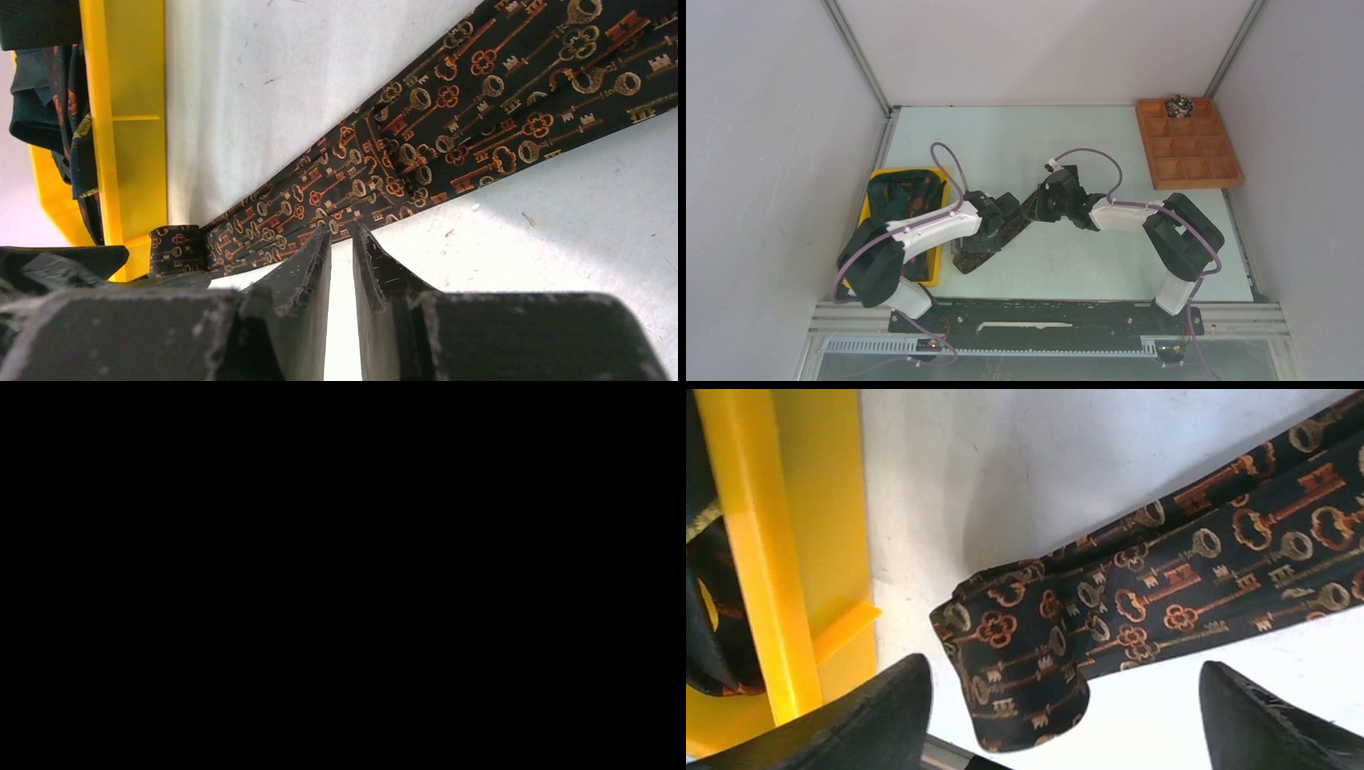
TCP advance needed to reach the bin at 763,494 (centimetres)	2.9
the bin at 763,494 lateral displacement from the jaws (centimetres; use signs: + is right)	-7.5
